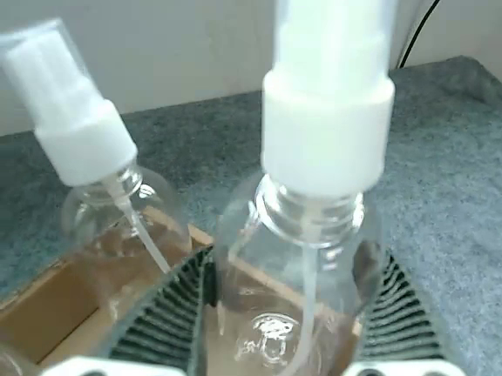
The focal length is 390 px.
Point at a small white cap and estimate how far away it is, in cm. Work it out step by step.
Pixel: (84, 137)
Edges: (33, 118), (94, 85)
Size in the image = sqrt((94 - 33)**2 + (118 - 85)**2) = 69 px
Real size ~ 1.8 cm
Distance from the camera = focal length * real size / size in the image = 390 * 1.8 / 69 = 10.2 cm
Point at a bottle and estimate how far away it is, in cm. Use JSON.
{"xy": [125, 223], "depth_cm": 13.2}
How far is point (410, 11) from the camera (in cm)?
37.4
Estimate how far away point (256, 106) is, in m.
0.344
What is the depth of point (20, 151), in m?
0.284
